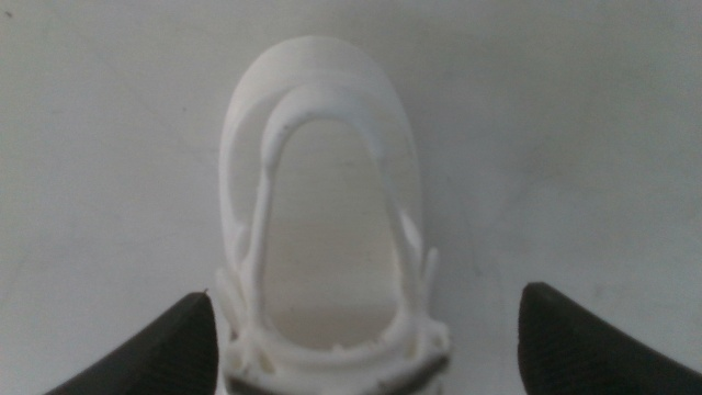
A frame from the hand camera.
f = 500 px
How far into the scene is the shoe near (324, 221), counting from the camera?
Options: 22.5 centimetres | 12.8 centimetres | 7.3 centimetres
12.8 centimetres
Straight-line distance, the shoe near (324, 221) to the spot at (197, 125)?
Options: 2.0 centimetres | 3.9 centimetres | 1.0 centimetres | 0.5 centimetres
3.9 centimetres
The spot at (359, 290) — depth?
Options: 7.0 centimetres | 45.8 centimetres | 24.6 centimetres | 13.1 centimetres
13.1 centimetres
